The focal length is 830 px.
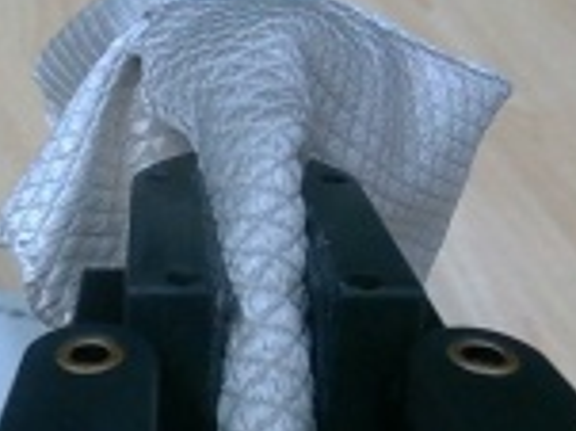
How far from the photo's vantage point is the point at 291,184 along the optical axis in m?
0.096

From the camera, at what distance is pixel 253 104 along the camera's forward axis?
10.5cm

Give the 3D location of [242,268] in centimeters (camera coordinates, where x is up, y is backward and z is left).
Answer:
(-0.6, -8.8, 0.5)

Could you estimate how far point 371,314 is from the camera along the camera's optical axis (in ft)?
0.255

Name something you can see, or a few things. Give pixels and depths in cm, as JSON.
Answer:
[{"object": "cloth", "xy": [265, 59], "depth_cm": 11.5}]

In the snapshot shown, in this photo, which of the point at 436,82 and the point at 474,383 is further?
the point at 436,82

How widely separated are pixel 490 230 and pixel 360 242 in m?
0.273

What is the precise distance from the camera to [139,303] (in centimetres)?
7.6

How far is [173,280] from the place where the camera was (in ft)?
0.260

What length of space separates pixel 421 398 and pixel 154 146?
64mm

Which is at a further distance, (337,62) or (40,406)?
(337,62)

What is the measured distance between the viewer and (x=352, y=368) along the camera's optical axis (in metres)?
0.079

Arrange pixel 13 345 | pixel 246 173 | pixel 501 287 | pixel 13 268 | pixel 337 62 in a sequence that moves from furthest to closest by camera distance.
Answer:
pixel 501 287
pixel 13 268
pixel 13 345
pixel 337 62
pixel 246 173

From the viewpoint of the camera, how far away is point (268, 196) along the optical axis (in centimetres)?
9.4

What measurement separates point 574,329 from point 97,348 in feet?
0.951

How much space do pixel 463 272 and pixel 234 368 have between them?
264 mm

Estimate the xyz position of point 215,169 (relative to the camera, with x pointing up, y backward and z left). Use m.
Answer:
(0.005, -0.099, 0.009)

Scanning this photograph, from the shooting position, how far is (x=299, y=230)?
9.2 cm
